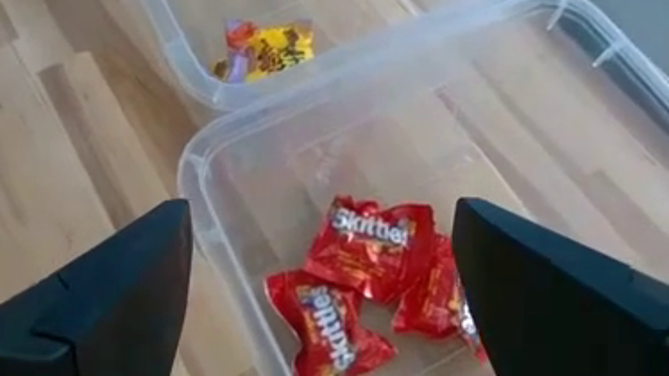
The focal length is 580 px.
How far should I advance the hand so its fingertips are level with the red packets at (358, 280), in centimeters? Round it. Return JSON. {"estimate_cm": 23}
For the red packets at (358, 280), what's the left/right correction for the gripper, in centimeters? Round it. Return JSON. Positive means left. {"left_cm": -5}
